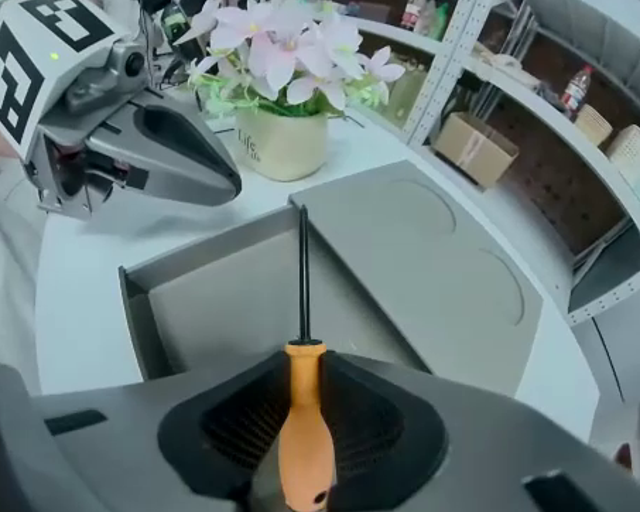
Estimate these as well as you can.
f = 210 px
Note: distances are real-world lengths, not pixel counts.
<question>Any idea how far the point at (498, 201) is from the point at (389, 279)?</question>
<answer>94.9 cm</answer>
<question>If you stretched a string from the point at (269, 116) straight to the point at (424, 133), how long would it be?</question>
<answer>88.2 cm</answer>
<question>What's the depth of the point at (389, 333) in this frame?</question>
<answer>17.1 cm</answer>
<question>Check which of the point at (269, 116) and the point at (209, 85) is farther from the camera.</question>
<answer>the point at (269, 116)</answer>
